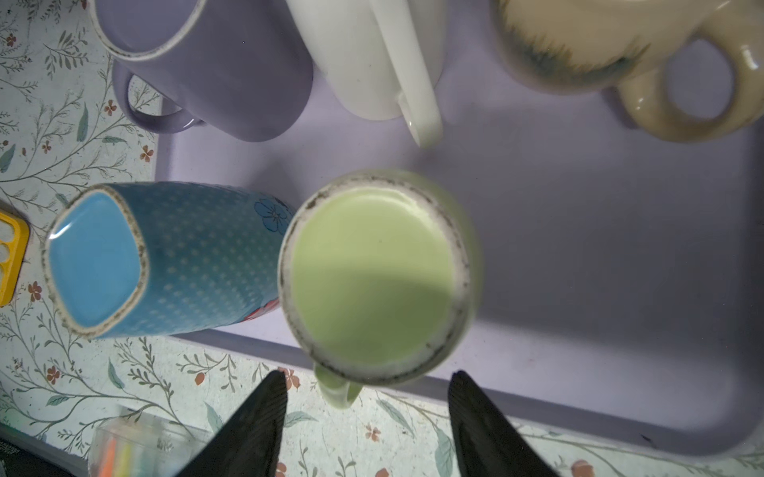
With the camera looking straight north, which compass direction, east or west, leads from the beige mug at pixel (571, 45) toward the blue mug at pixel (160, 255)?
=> west
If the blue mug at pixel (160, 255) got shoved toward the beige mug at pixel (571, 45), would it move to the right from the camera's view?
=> yes
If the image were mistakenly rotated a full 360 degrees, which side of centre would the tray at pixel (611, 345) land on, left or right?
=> right
